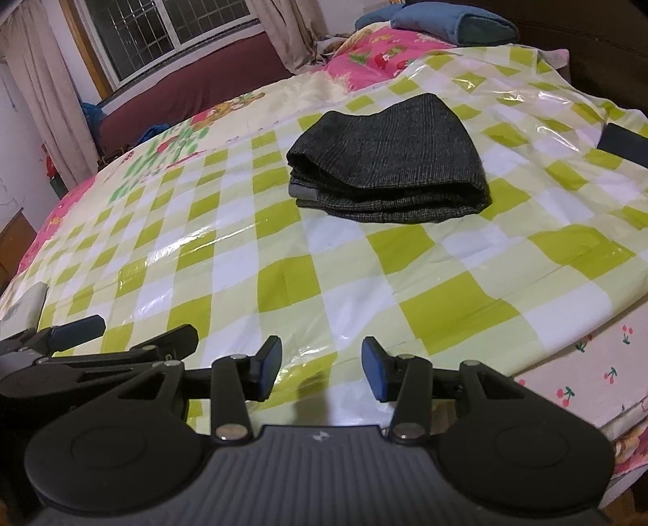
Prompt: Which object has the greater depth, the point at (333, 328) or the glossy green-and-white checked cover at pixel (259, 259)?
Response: The glossy green-and-white checked cover at pixel (259, 259).

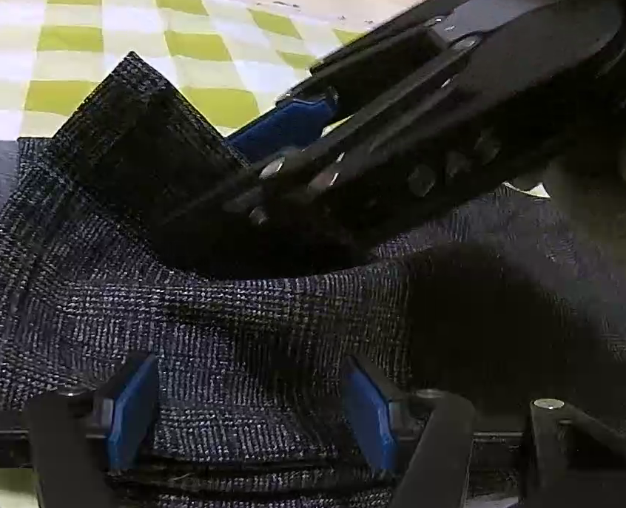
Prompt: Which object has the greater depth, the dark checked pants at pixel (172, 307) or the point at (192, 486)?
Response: The dark checked pants at pixel (172, 307).

